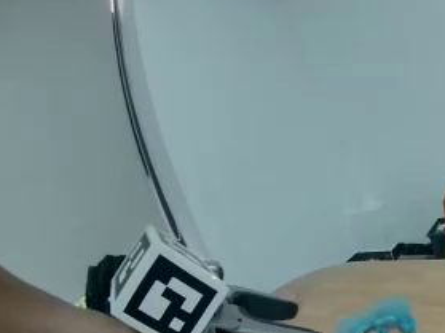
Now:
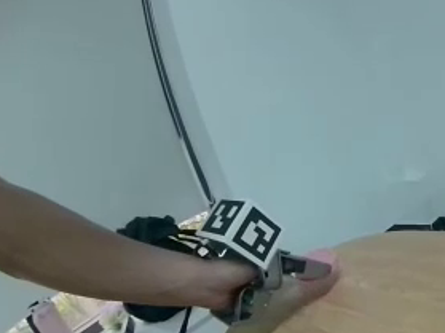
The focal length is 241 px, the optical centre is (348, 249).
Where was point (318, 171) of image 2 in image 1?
[280, 207]
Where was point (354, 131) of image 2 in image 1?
[314, 167]
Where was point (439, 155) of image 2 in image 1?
[393, 186]
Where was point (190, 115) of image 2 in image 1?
[157, 156]
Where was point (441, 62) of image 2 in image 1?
[391, 102]
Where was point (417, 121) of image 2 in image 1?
[371, 156]
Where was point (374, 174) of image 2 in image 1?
[334, 207]
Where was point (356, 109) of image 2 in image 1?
[315, 146]
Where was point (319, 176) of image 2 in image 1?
[281, 211]
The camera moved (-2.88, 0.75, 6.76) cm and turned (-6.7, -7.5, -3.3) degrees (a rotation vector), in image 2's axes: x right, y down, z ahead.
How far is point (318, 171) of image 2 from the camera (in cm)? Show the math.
Match in image 1: (280, 207)
Lens distortion: small
Without the rotation = (280, 207) rotated by (6.7, 7.5, 3.3) degrees = (315, 176)
Disparity in y = 176 - 171 = 5 px, too small to triangulate
Estimated depth ≈ 112.9 cm
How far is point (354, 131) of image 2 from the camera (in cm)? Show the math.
Match in image 1: (314, 167)
Lens distortion: too large to triangulate
Estimated depth ≈ 125.9 cm
